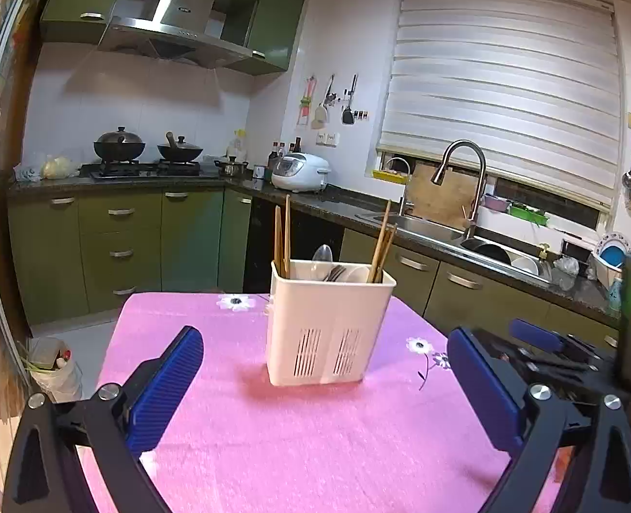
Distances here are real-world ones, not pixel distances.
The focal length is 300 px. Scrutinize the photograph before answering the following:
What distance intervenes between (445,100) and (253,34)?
1.277 m

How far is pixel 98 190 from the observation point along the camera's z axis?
112.0cm

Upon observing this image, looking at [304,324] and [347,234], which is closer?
[304,324]

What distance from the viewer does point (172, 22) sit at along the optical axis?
3.894 ft

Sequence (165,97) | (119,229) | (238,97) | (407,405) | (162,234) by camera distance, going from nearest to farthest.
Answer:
(407,405)
(119,229)
(162,234)
(165,97)
(238,97)

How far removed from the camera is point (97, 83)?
123.3 centimetres

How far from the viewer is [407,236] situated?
3.328ft

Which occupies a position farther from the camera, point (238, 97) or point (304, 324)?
point (238, 97)

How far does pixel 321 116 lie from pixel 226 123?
2.552ft

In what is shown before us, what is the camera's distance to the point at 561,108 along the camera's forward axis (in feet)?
3.135

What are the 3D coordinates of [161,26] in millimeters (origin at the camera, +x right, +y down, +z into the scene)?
(-822, -1188, 1057)

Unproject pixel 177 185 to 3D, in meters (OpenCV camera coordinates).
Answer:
(-0.739, -0.373, 1.450)

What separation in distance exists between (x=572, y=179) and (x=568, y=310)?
0.797 m

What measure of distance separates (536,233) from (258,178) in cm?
175.2

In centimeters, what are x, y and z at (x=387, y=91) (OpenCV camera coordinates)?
(43.2, -99.4, 157.4)

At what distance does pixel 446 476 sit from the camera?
0.793 feet

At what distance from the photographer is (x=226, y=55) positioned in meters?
1.494

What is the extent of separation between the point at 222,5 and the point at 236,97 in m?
0.782

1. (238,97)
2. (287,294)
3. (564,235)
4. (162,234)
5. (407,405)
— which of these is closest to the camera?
(287,294)

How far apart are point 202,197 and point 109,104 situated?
92.4 centimetres

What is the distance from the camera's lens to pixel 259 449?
26.4cm

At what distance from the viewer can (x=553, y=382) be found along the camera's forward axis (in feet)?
0.398

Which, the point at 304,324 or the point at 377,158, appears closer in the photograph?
the point at 304,324
